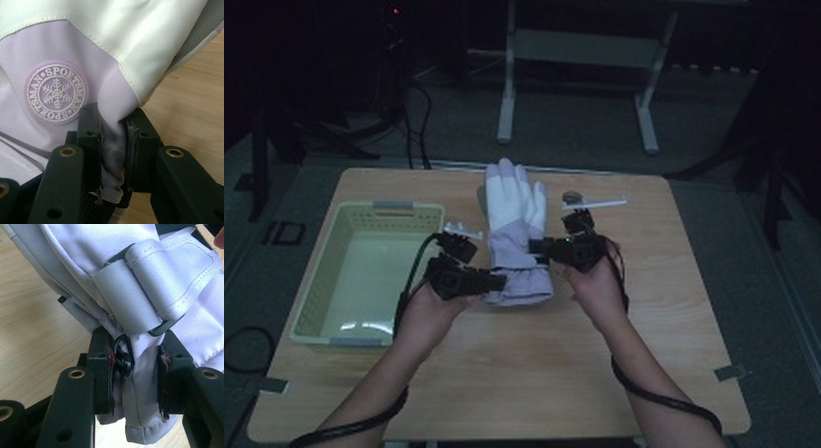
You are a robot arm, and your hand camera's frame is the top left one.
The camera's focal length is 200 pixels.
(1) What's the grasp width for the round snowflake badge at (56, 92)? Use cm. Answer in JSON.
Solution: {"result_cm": 2.6}
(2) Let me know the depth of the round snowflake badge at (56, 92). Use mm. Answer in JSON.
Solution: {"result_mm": 92}
